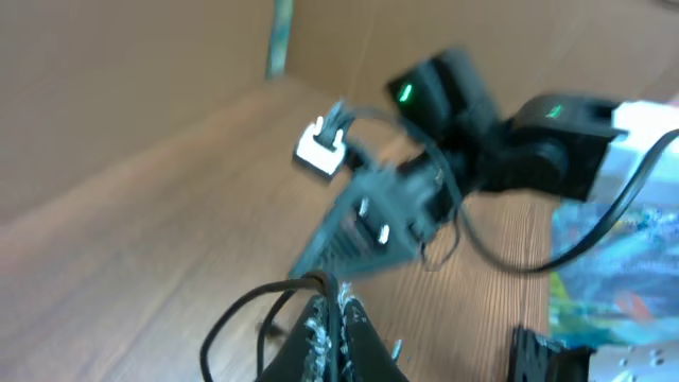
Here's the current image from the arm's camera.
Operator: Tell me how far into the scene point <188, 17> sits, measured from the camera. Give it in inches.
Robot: It's about 24.4 in away.
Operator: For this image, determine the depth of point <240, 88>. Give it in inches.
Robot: Roughly 33.9 in from the viewpoint.
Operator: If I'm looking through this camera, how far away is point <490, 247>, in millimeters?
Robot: It's 689 mm away.
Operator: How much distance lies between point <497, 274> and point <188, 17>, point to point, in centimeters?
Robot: 73.9 cm or so.
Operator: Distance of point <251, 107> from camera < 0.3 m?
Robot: no
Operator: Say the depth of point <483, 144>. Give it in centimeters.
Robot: Estimated at 26.3 cm.
